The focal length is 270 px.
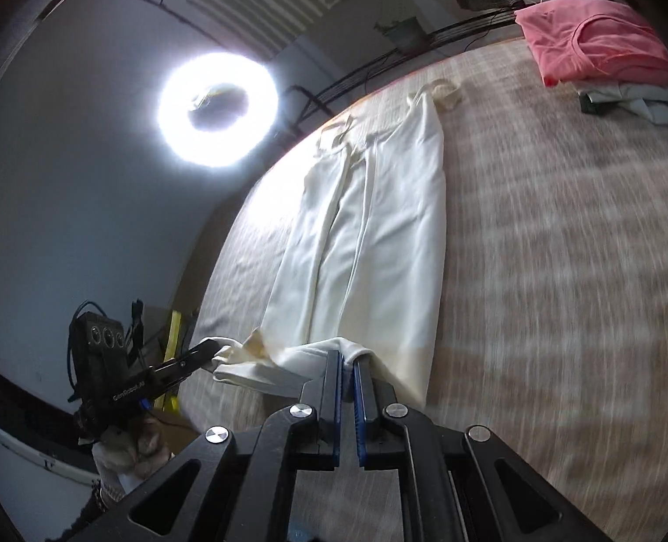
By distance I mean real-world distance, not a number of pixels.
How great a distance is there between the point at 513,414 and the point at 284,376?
0.131 m

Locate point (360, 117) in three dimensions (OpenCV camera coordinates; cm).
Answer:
(4.3, -26.3, 40.4)

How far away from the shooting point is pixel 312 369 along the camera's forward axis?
13.8cm

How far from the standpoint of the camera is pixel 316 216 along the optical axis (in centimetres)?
32.4

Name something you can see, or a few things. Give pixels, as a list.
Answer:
- pink garment (598, 40)

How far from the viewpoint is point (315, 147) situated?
1.543ft

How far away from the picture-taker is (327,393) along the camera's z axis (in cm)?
8.7

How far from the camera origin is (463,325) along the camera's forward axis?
0.143m

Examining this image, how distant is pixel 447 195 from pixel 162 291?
279.8cm

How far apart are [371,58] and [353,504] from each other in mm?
1603

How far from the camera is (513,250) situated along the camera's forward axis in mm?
139

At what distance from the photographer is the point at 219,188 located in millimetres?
2571

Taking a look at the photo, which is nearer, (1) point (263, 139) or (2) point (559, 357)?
(2) point (559, 357)

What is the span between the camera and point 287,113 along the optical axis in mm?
1147

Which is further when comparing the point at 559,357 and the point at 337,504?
the point at 337,504

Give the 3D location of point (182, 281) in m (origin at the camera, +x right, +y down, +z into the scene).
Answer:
(-1.534, 0.089, 2.405)

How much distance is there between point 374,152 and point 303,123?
3.733 feet

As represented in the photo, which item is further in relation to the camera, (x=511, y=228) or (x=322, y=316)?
(x=322, y=316)
